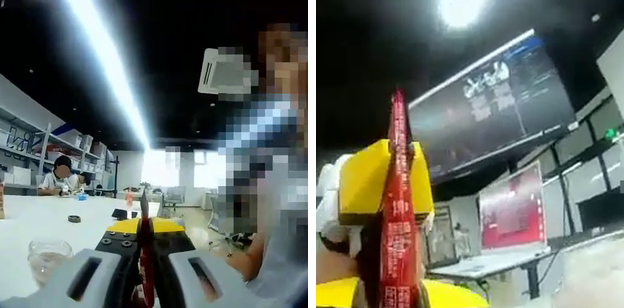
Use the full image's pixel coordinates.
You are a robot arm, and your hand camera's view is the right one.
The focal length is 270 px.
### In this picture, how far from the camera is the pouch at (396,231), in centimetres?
Somewhere near 10.5 cm.

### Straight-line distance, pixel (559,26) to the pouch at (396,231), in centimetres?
Roughly 281.7 cm.

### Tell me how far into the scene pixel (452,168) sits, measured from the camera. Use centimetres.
Pixel (452,168) sits about 95.2 cm away.

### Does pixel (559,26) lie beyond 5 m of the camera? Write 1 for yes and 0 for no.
0

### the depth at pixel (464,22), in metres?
The camera is 1.910 m from pixel (464,22).

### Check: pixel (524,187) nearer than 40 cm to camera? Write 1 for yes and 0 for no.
0

